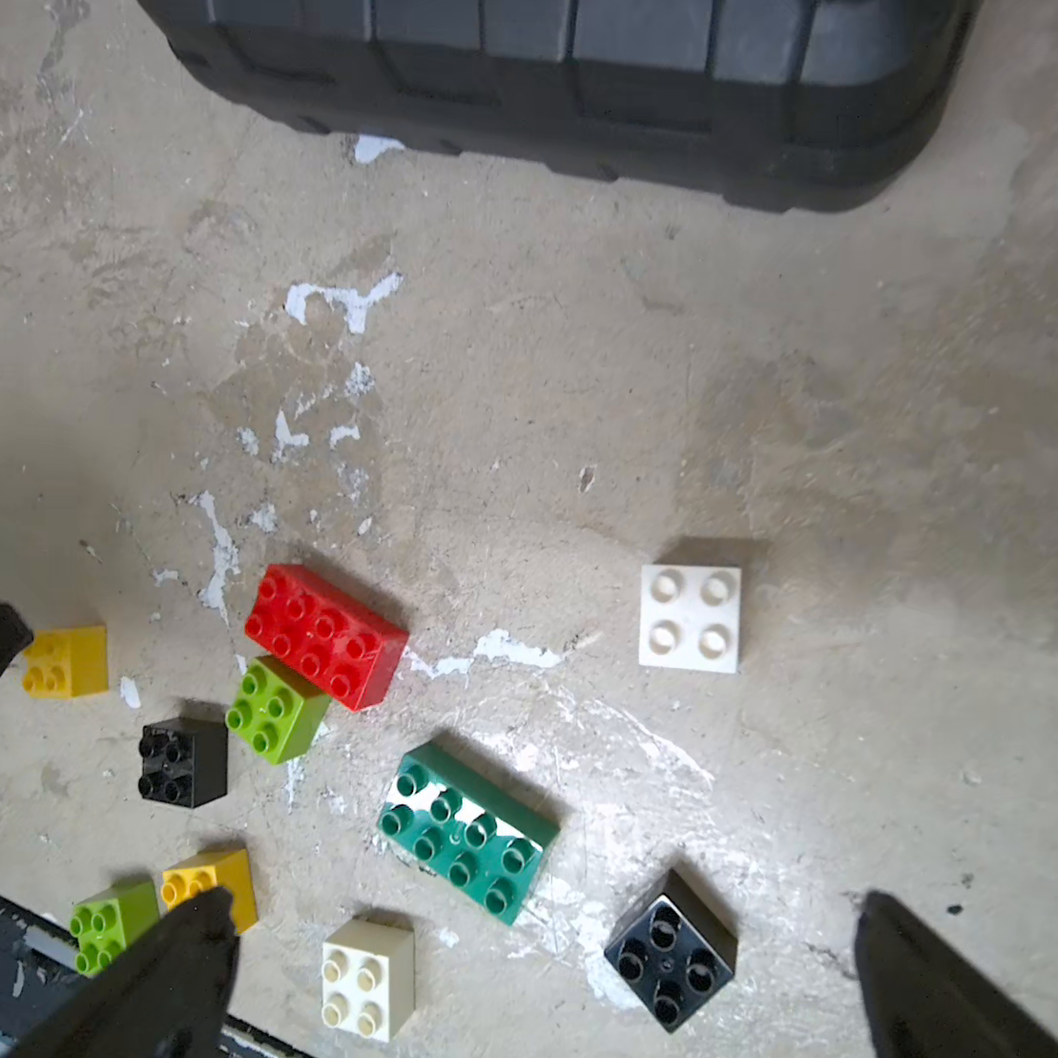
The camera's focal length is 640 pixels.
the white brick seen at <692, 617> width (real): 3.2 cm
the long dark green brick seen at <466, 832> depth: 23.5 cm
nearest pick (the big black case, the off-white brick seen at <367, 977>): The big black case
